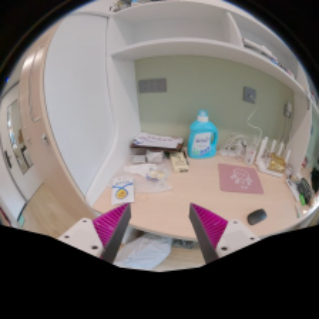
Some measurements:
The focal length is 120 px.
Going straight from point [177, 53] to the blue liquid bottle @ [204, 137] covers 510 mm.
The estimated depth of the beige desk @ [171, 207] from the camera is 458 mm.
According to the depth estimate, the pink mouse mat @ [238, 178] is 546 mm from the camera.
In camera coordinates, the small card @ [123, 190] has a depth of 520 mm.
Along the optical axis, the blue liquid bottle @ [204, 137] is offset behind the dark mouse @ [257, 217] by 304 mm.
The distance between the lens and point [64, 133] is 320 mm.
